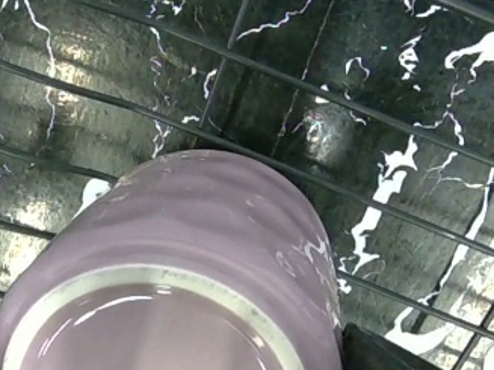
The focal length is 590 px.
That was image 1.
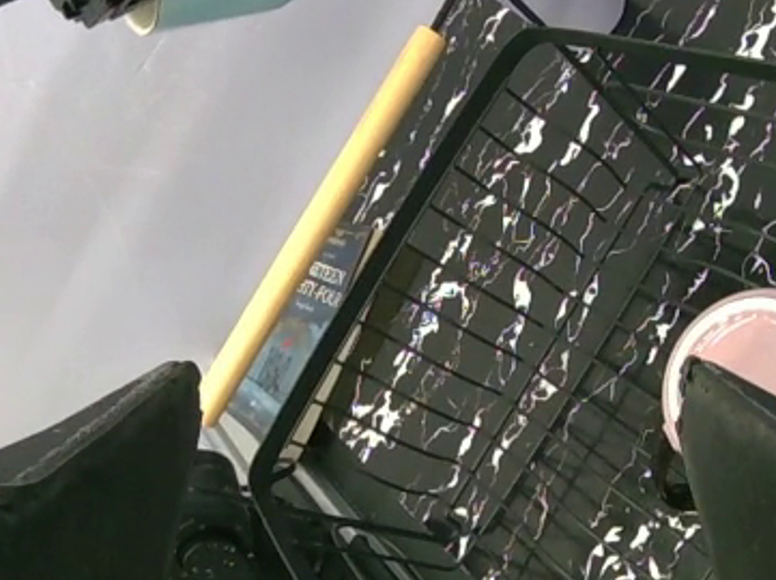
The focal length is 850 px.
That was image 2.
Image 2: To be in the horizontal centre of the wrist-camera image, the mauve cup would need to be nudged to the left.
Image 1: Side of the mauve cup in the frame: left.
